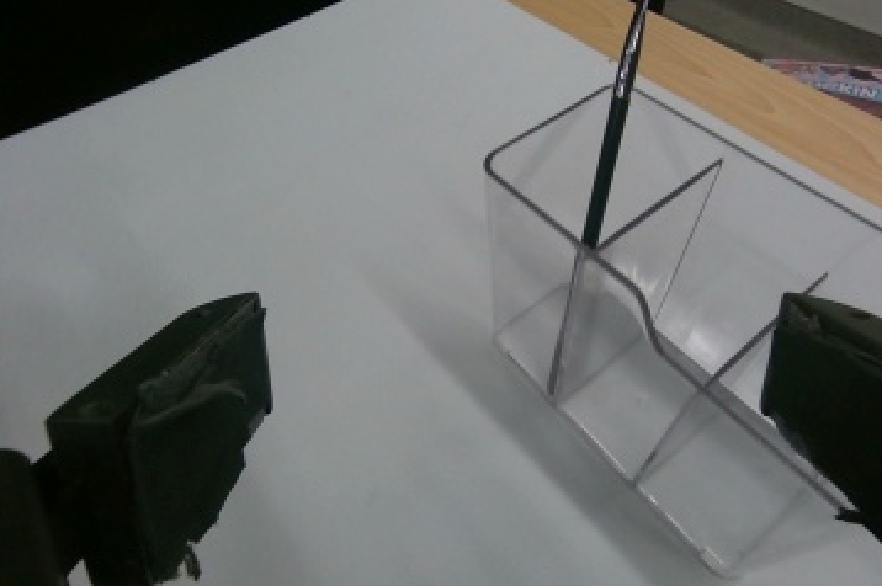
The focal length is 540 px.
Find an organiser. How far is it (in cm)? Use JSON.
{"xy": [634, 318], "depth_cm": 13.5}
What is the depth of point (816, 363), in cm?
8.0
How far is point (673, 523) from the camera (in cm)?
19.0
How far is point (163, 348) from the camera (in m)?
0.07
